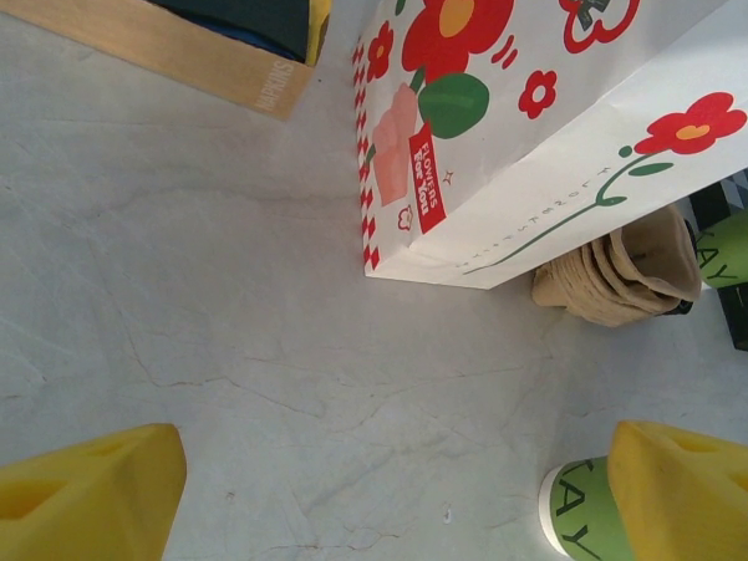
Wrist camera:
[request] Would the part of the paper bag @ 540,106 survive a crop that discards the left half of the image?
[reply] yes
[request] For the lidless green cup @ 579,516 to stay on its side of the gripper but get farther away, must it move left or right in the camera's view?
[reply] right
